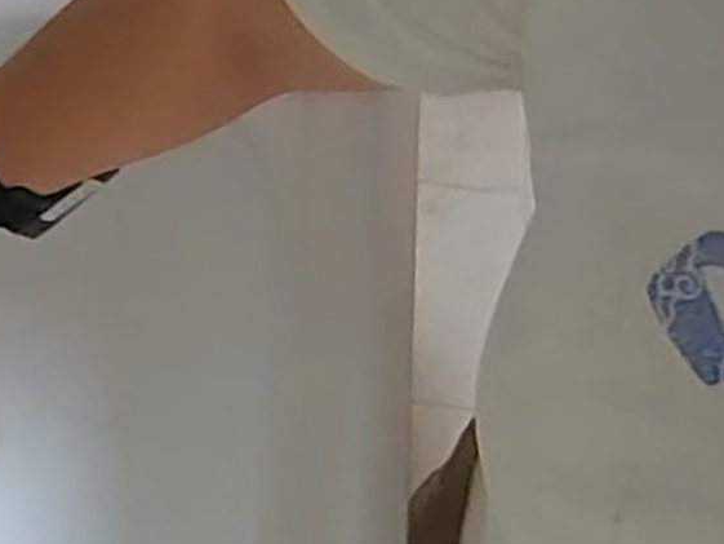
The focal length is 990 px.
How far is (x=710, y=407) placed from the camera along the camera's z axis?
254 mm

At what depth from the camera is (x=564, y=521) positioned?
0.292 meters

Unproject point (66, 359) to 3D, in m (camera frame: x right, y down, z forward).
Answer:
(-0.201, 0.061, 0.652)

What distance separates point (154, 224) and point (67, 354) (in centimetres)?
10.9

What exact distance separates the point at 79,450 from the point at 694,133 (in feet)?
1.581

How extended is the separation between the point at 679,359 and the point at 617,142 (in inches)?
2.12

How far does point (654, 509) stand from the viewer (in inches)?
10.36

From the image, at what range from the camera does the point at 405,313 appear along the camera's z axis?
58.3cm

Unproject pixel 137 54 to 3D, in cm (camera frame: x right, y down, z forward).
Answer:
(-9.3, -9.0, 39.8)

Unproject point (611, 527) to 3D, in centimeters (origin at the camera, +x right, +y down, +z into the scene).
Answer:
(5.8, 6.3, 27.4)

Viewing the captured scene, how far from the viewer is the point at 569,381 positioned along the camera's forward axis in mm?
289

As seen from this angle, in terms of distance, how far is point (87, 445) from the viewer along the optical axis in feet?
2.075

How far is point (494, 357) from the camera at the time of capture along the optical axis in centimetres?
33.0

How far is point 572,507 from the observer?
0.288 meters

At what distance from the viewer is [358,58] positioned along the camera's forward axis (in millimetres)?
352
